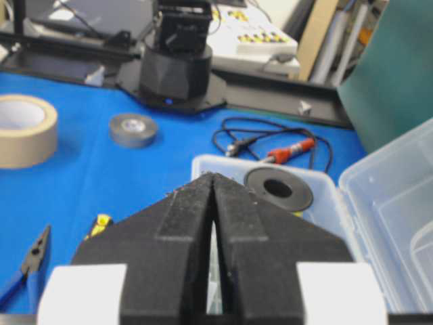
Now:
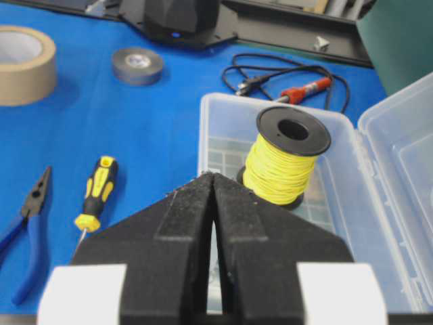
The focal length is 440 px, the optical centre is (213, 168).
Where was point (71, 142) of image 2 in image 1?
[69, 202]
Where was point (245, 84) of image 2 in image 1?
[233, 146]
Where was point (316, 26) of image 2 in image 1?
[299, 91]
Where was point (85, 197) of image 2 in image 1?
hidden
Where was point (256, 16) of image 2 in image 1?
[243, 83]
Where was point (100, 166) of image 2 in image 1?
[97, 224]
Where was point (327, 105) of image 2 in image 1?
[311, 165]
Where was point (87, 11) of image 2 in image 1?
[87, 80]
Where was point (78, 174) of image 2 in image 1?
[75, 232]
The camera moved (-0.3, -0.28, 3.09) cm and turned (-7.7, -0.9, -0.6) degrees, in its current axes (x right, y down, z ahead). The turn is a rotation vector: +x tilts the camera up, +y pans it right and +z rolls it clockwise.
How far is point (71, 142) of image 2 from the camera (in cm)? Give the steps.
Same point in image 1: (69, 202)
Lens distortion: small
With the camera's turn undone = (69, 202) rotated by (7.7, 0.9, 0.6) degrees = (77, 141)
Parallax in x = 77 - 71 = 6 px, too small to triangulate
Depth ≈ 48.7 cm
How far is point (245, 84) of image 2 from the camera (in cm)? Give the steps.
Same point in image 1: (233, 146)
Lens distortion: small
With the camera's turn undone = (233, 146) rotated by (7.7, 0.9, 0.6) degrees = (241, 86)
Parallax in x = 241 - 245 = -4 px, too small to triangulate
Depth ≈ 61.8 cm
